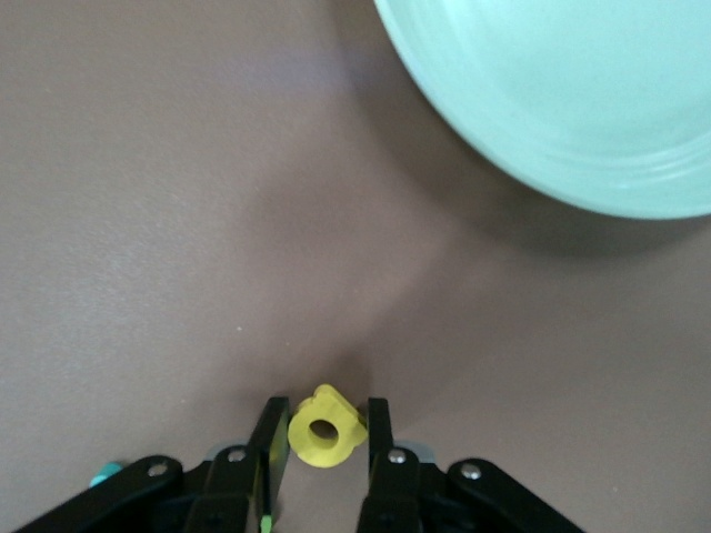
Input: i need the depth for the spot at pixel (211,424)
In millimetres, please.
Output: 159 millimetres
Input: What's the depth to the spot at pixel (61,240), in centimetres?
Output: 14.6 centimetres
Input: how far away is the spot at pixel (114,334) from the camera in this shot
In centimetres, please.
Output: 15.1 centimetres
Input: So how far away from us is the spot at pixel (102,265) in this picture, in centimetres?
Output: 14.8 centimetres
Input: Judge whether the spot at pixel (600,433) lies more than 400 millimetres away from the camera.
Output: No
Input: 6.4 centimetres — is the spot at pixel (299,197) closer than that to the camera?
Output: No
